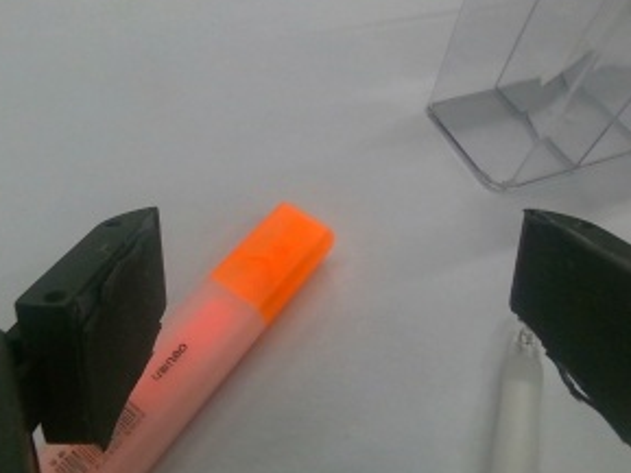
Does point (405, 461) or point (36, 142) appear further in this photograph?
point (36, 142)

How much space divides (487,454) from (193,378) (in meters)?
0.09

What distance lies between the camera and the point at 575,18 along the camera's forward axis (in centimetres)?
14.6

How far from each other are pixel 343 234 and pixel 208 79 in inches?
4.33

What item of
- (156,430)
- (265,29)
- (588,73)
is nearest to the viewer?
(156,430)

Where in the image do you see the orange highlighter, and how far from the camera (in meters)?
(249, 295), 0.147 meters

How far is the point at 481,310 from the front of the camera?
0.558 ft

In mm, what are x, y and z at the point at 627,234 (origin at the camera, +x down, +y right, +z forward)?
(-1, 126, 197)

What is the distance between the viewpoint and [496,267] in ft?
0.60

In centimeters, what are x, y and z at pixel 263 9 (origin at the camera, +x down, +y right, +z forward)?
(-13.1, -3.0, 26.9)

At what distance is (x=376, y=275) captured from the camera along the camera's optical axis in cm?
17.4

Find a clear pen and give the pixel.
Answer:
(516,402)

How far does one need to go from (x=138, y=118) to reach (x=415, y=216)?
130mm

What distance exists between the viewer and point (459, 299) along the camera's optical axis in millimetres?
172

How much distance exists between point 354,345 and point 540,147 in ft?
0.34

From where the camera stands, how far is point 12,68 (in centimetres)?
22.3

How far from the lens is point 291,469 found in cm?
13.4

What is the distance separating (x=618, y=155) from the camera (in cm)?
22.4
